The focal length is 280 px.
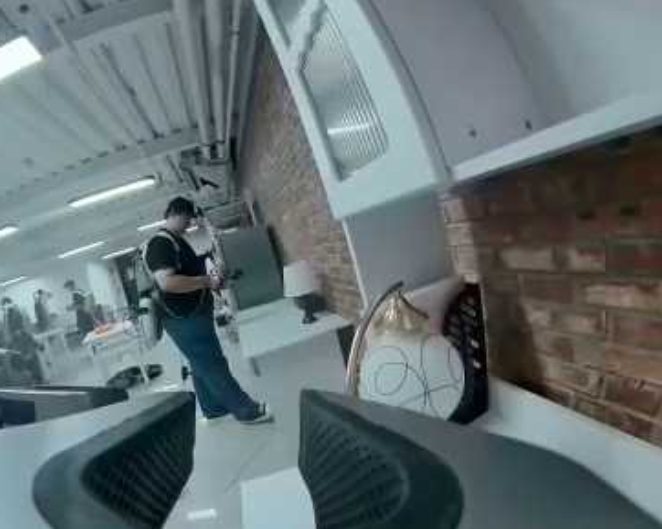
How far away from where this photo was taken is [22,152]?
4.919 feet

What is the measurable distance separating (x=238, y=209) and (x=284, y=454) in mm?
2797

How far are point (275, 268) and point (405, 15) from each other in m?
2.56

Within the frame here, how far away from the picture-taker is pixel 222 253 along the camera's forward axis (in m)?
2.54

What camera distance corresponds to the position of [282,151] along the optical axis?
1710 millimetres

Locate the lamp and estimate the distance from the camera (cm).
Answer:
(416, 370), 31.4 cm

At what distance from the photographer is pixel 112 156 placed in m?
2.45

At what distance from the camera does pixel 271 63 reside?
135.0 centimetres

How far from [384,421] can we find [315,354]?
146.1 centimetres

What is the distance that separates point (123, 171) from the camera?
2.65 metres

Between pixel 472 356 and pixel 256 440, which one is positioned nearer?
pixel 472 356

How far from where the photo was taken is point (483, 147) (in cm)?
30.4

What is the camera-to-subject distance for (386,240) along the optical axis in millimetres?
588

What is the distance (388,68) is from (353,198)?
21.9 centimetres

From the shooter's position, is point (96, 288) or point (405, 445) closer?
point (405, 445)

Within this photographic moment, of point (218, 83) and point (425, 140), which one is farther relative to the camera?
point (218, 83)

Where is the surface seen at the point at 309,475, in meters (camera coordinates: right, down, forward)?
(-0.004, 0.087, 0.100)

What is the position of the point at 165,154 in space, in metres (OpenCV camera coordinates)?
(-2.049, -1.436, 2.931)
